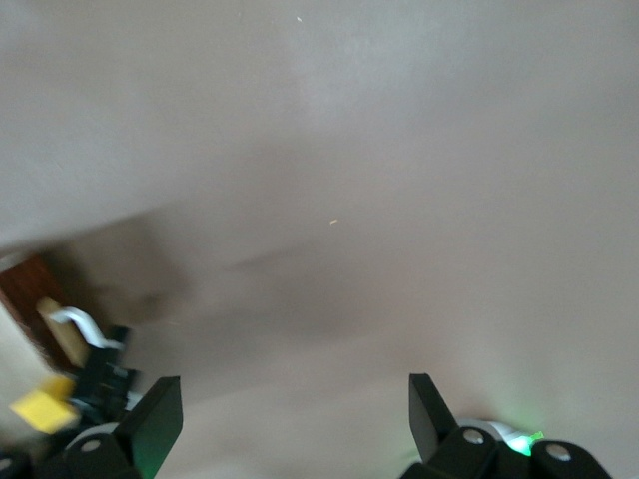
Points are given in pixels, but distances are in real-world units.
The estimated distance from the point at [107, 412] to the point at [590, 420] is 81.3 centimeters.
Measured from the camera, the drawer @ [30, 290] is 45.3 centimeters away.
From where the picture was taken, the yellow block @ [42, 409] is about 48.0 centimeters away.
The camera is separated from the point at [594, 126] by 53.8 centimeters.
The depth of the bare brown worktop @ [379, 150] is 54.9 centimeters.
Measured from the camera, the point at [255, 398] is 69.6 centimeters away.
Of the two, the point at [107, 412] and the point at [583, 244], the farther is the point at [583, 244].
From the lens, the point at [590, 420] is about 71.7 centimeters away.
